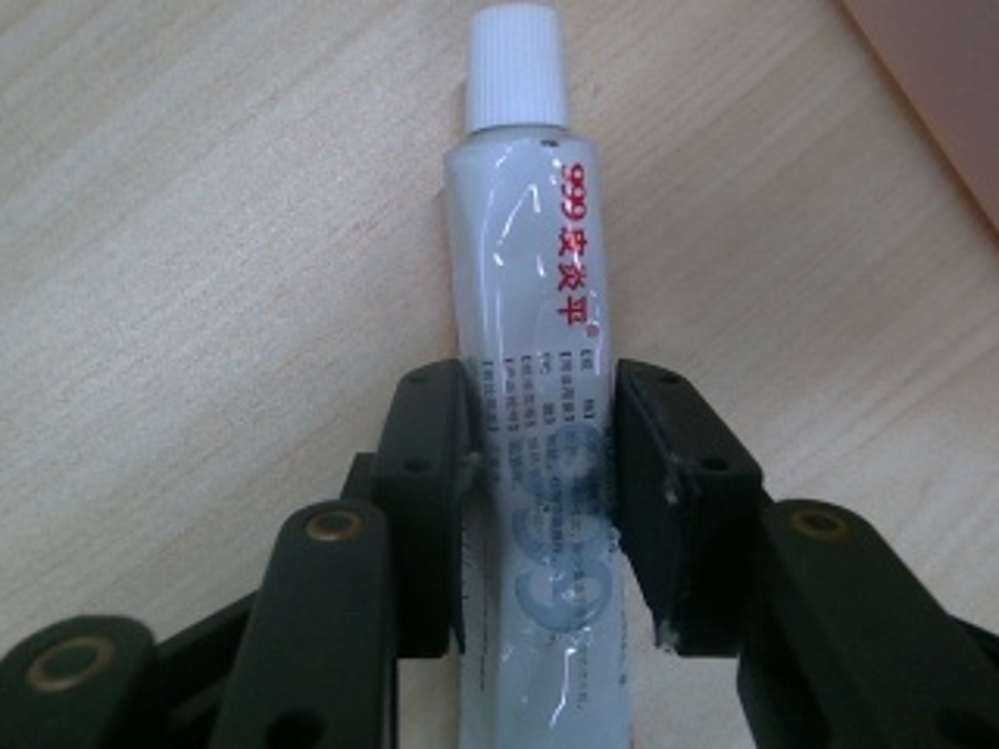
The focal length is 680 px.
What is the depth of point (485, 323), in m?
0.09
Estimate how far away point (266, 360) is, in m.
0.11
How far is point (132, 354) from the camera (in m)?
0.10
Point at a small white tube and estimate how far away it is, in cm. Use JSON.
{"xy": [544, 694], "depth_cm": 9.1}
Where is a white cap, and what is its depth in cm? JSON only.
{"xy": [513, 76], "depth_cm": 8.5}
